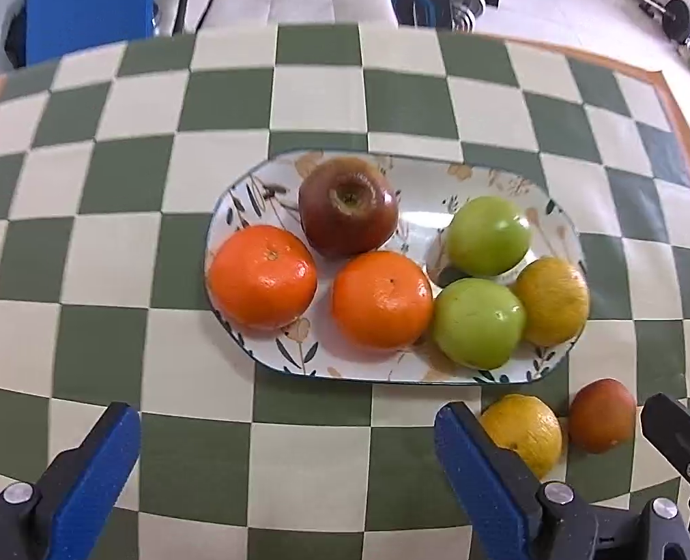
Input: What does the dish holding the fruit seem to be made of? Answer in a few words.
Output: Glazed ceramic or something similar
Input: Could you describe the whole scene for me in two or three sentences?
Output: A table with a checkered cloth holds a serving dish filled with assorted round fruits, and a couple more fruits lie on the cloth beside it. Blue and black gripper parts reach in from the bottom of the view. Beyond the far edge of the table, a pale floor and a few background items can be seen.
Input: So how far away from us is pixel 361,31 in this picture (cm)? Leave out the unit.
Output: 35.6
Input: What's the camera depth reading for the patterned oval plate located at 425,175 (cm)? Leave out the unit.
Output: 29.4
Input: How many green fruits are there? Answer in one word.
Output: Two
